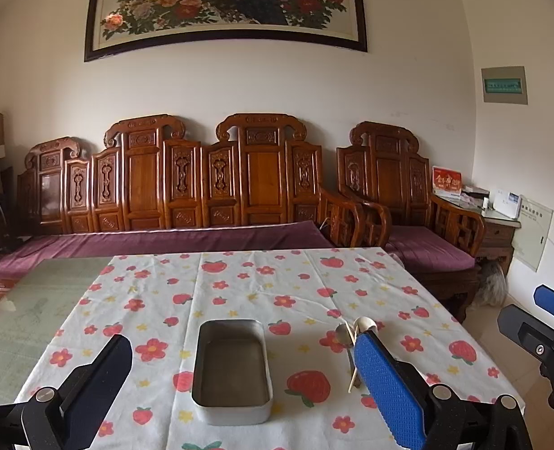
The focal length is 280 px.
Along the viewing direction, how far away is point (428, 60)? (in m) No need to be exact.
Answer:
about 1.57 m
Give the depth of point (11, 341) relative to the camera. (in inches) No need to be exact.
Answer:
about 16 in
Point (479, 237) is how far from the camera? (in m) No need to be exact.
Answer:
about 1.24 m
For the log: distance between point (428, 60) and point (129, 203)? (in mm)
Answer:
about 2302 mm
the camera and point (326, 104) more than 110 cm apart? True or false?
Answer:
true
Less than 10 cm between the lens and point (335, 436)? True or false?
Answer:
false
